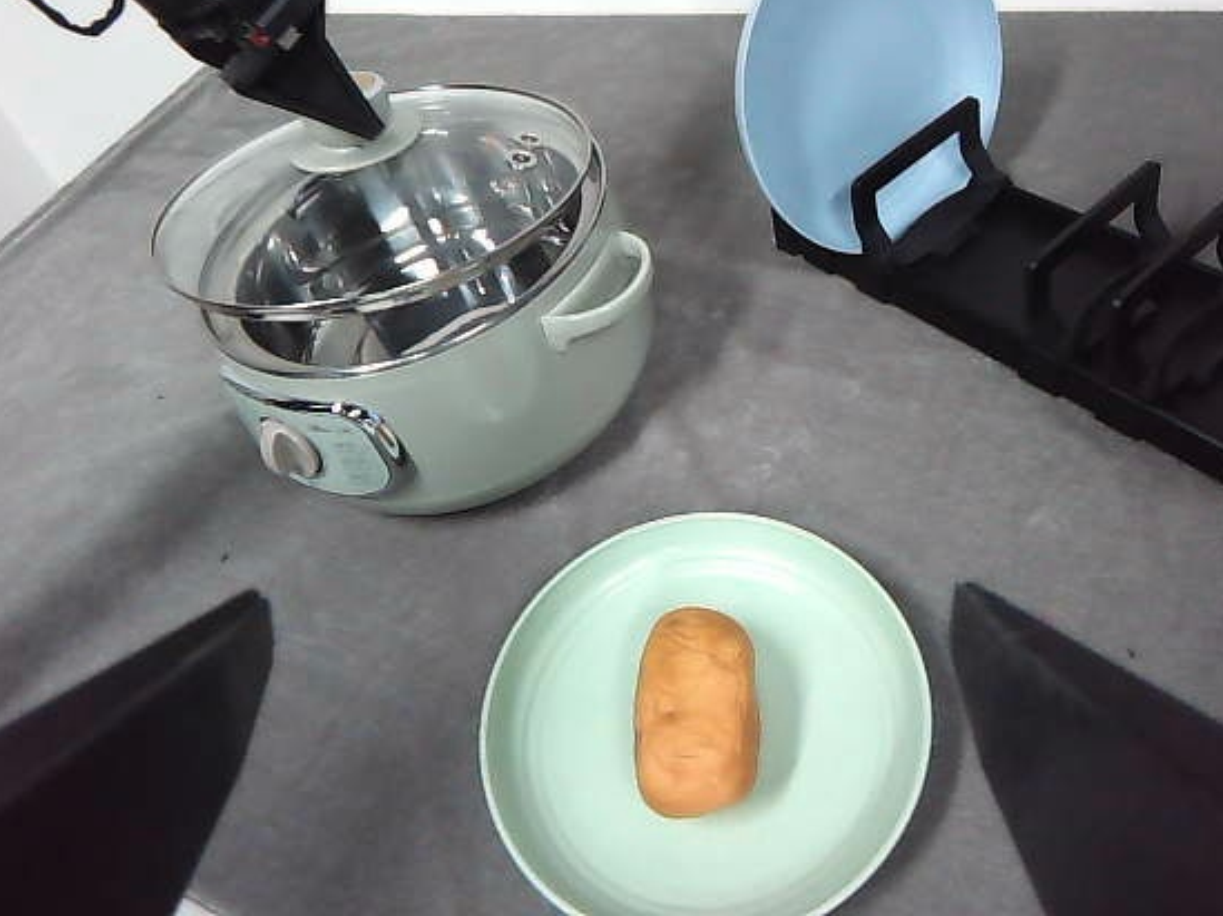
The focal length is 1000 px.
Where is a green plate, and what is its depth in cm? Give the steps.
Location: (843, 687)
Opposite edges: (484, 714), (930, 714)
Apparent span = 930 - 484 = 446 px
Real span ≈ 19.9 cm
Depth = focal length * real span / apparent span = 1000 * 19.9 / 446 = 44.6 cm
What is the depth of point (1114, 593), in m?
0.464
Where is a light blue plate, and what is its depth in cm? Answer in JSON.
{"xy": [872, 30], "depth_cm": 62.0}
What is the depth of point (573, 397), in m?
0.537
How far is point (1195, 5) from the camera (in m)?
0.761
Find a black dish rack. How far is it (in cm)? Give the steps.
Location: (1110, 315)
Opposite edges: (1032, 383), (1151, 163)
Apparent span = sqrt((1151 - 1032)^2 + (383 - 163)^2) = 250 px
Real span ≈ 13.1 cm
Depth = focal length * real span / apparent span = 1000 * 13.1 / 250 = 52.4 cm
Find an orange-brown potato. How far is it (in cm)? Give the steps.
Location: (693, 716)
Opposite edges: (697, 607), (697, 814)
Apparent span = 814 - 607 = 207 px
Real span ≈ 8.7 cm
Depth = focal length * real span / apparent span = 1000 * 8.7 / 207 = 42.0 cm
